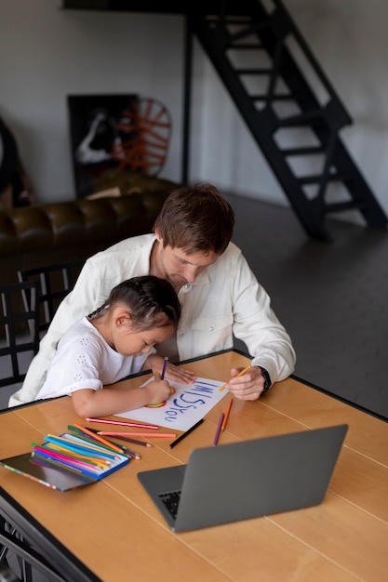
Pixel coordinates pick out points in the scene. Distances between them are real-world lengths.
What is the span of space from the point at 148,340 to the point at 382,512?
80cm

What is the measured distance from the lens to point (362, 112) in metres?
7.64

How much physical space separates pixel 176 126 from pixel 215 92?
68cm

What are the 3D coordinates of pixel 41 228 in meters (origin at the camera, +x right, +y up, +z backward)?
(-0.88, 0.36, -4.12)

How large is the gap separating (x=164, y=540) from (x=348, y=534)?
1.31 ft

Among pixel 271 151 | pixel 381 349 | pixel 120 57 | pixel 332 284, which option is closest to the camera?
pixel 381 349

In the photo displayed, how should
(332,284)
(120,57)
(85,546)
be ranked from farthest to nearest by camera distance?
(120,57), (332,284), (85,546)

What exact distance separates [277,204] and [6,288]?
22.0 feet

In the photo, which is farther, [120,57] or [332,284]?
[120,57]

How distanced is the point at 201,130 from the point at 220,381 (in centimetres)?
785

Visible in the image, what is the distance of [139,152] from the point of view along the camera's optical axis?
885cm

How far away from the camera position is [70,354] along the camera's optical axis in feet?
6.78

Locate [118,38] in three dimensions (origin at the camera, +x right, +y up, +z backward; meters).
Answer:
(-0.91, 3.05, -8.64)

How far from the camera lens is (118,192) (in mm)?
5664

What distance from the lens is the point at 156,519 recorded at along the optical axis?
1.52 meters

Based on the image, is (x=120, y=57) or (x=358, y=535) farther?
(x=120, y=57)

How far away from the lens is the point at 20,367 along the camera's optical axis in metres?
4.03

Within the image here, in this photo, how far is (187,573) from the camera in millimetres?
1364

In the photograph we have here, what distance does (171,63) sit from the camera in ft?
30.1

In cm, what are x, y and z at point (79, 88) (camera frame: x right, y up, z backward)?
(-136, 240, -850)

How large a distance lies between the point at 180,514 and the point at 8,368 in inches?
111

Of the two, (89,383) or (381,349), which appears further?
(381,349)

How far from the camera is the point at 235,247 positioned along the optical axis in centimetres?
255
